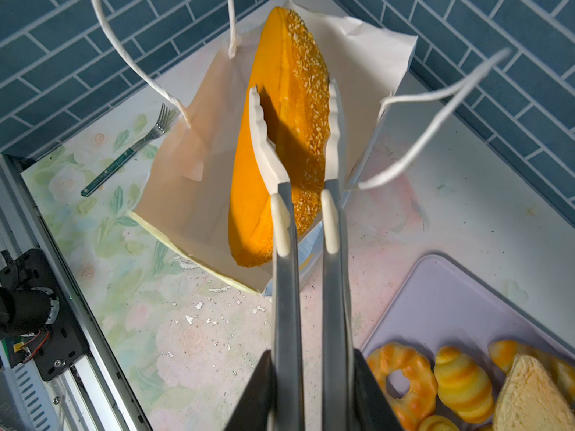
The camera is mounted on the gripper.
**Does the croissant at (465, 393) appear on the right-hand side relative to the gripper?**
Yes

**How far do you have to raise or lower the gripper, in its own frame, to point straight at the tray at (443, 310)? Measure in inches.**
Down 8.2 in

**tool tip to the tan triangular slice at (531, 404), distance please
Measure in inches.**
Roughly 15.2 in

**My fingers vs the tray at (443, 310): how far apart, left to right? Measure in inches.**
Right 8.6 in

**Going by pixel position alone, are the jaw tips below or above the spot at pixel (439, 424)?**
Above

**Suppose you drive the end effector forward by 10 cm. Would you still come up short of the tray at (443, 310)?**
Yes

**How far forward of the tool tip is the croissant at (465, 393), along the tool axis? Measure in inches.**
Roughly 5.1 in

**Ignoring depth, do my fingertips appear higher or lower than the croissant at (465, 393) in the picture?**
Higher

